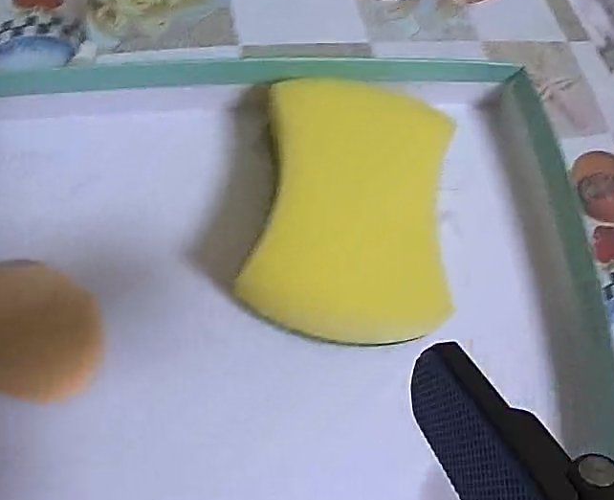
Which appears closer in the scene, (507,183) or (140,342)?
(140,342)

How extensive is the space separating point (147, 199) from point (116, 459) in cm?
10.0

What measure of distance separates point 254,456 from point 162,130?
13.4 cm

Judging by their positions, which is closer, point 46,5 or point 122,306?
point 122,306

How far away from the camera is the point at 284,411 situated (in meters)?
0.208

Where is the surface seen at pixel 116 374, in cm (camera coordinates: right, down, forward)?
(-6.6, 4.5, 19.9)

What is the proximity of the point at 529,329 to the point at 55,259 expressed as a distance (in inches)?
7.68

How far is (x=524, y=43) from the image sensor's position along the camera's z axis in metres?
0.301

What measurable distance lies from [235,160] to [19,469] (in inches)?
5.75

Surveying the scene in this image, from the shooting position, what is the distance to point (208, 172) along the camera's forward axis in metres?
0.231

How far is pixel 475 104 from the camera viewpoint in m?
0.271

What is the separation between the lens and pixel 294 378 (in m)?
0.212

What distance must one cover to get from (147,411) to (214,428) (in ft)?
0.080

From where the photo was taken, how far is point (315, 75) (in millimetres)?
231

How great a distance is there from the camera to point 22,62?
9.22 inches

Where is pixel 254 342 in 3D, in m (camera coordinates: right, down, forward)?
(-0.018, 0.034, 0.213)

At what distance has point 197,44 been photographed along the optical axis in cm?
25.5

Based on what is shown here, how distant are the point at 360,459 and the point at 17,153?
0.591ft

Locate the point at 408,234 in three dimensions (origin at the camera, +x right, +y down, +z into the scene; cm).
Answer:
(3.6, -0.5, 20.8)

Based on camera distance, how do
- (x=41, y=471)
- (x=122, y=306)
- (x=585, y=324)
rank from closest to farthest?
(x=41, y=471) → (x=122, y=306) → (x=585, y=324)

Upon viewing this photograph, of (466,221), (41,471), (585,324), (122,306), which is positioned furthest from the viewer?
(466,221)

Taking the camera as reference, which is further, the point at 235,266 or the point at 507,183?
the point at 507,183

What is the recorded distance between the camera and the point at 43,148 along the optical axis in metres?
0.219
